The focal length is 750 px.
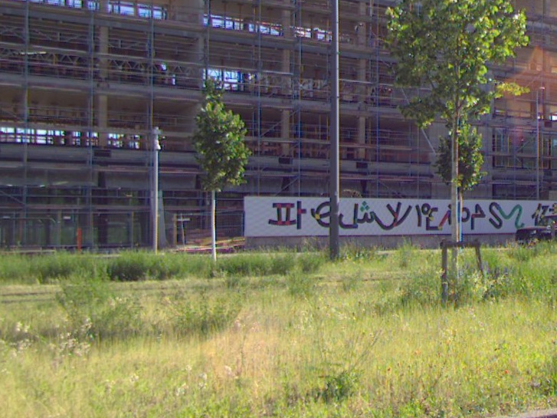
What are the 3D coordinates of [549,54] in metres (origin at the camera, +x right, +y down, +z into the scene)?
(24.61, -13.64, 65.42)

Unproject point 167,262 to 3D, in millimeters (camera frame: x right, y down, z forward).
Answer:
(-2763, 1343, 20585)

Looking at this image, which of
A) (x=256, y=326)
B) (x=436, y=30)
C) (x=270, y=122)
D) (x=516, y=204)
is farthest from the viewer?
(x=270, y=122)

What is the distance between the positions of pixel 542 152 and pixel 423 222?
1753 centimetres

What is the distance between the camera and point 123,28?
43.5 m

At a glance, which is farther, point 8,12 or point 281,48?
point 281,48

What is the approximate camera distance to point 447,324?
8.46m

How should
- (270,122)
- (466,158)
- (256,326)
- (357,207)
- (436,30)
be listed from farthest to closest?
(270,122)
(357,207)
(466,158)
(436,30)
(256,326)

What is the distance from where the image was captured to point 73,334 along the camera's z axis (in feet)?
27.4

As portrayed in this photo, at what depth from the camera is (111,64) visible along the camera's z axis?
149 ft

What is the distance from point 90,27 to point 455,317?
42253 mm

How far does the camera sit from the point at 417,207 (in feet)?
145

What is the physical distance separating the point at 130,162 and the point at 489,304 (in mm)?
36274

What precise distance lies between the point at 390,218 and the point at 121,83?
1639 cm

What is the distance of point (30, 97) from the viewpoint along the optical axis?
159 ft

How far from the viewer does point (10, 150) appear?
43423mm

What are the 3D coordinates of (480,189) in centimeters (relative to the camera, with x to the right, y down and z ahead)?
(1483, -141, 5393)

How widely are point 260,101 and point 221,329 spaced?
134 feet

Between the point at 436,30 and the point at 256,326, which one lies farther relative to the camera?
the point at 436,30

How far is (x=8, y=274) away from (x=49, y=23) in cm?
3050

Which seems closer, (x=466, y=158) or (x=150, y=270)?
(x=150, y=270)

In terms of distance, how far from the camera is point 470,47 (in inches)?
430

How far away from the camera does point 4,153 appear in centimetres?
4317
